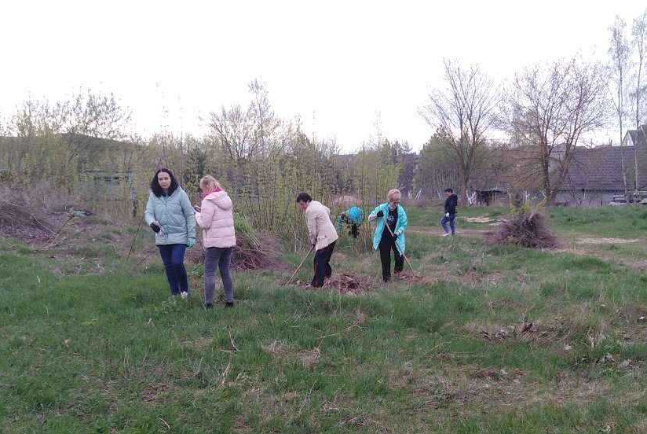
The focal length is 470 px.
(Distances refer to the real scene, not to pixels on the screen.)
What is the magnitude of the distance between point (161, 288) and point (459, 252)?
6.64 m

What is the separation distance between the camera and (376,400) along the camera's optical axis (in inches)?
136

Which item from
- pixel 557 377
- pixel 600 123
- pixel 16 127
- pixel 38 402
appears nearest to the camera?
pixel 38 402

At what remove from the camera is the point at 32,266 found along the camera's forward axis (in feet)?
23.9

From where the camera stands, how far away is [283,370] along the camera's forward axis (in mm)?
3873

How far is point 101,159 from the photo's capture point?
19.9m

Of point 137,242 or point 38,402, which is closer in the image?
point 38,402

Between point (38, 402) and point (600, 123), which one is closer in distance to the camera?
point (38, 402)

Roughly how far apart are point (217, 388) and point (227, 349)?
0.79m

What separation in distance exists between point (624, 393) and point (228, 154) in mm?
9956

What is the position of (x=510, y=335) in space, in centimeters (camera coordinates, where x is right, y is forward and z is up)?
(190, 475, -120)

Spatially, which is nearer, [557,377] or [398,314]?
[557,377]

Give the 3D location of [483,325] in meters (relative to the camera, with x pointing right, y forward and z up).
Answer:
(1.70, 4.97, -1.16)

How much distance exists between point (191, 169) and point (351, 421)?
407 inches

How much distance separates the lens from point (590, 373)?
13.2ft

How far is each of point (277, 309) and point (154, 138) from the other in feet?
29.5

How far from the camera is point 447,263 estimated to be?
921cm

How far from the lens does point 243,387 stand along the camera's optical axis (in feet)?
11.8

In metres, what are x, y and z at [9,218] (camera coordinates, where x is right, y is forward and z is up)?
(-6.87, 10.23, -0.03)

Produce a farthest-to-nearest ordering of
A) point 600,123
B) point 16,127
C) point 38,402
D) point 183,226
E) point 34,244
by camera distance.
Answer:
point 600,123 → point 16,127 → point 34,244 → point 183,226 → point 38,402

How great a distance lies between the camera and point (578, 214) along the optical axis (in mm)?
19743

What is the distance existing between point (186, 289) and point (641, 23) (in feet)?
96.5

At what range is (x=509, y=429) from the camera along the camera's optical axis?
3044mm
